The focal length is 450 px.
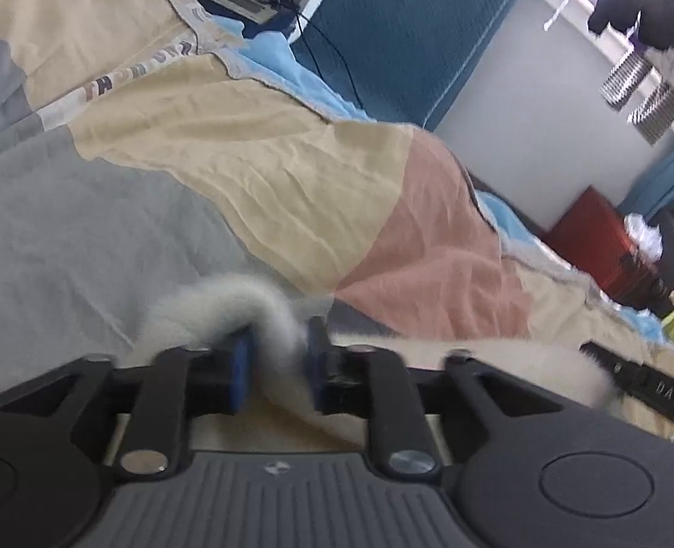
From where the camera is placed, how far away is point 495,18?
0.797m

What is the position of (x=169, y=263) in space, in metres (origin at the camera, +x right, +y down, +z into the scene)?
(-0.054, -0.003, 0.140)

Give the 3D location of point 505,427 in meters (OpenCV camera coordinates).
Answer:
(0.029, 0.027, 0.072)

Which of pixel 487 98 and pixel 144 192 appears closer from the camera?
pixel 144 192

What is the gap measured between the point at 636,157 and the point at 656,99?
587 millimetres

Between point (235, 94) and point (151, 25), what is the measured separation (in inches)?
2.75

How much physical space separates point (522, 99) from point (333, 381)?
1.934 m

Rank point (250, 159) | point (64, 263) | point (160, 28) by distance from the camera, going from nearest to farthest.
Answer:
point (64, 263) < point (250, 159) < point (160, 28)

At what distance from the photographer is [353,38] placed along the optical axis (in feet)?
2.828

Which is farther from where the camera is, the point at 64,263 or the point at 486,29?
the point at 486,29

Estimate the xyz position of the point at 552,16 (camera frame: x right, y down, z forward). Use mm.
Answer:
(900, -982, 1453)

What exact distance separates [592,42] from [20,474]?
2.029 metres

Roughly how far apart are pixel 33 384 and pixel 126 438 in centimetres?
2.9

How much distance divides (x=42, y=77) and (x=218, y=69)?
0.314 ft

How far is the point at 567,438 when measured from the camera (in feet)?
0.220

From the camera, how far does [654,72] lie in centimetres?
125.9

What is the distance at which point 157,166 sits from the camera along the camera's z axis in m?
0.160

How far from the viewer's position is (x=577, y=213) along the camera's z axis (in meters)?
1.944

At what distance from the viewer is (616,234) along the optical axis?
1647mm

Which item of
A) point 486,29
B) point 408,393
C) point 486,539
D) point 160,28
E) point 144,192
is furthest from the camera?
point 486,29

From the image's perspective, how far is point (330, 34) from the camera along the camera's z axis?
864 millimetres

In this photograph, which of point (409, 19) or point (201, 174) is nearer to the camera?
point (201, 174)

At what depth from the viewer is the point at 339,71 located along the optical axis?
858 millimetres
